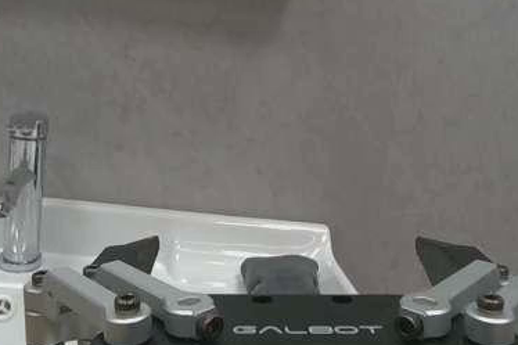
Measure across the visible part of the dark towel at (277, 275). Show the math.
Actual span ≈ 9.3 cm
Endpoints: (241, 276), (318, 274)
Span in the image = √((318 - 241)² + (276 - 274)²) = 77 px
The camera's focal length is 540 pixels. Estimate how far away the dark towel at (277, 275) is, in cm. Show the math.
Depth = focal length · actual span / span in the image = 540 · 9.3 / 77 = 65.2 cm
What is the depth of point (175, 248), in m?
0.731
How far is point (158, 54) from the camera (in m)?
0.733
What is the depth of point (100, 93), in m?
0.728
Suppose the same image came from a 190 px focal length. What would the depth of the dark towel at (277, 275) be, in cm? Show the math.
Depth = focal length · actual span / span in the image = 190 · 9.3 / 77 = 22.9 cm
